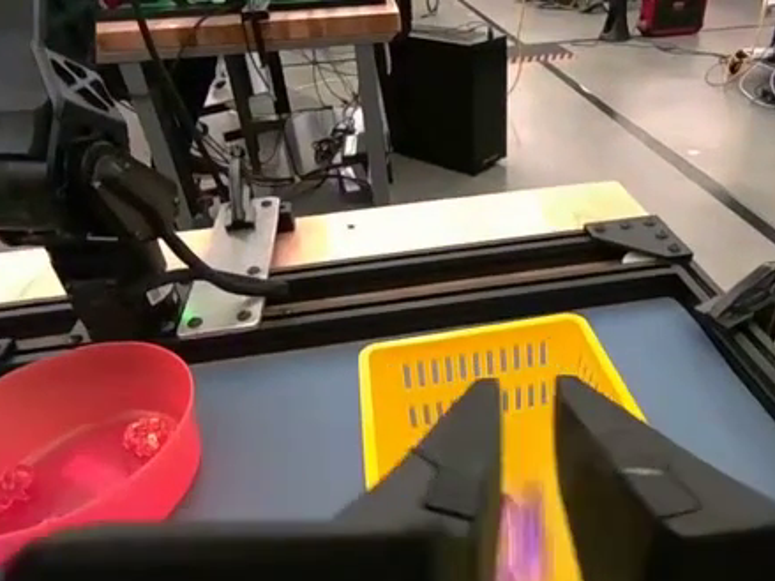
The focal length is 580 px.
How far apart are the jaw tips and the yellow basket at <422, 369>? No need to be exact. Say it as you would aloud.
=> eighteen centimetres
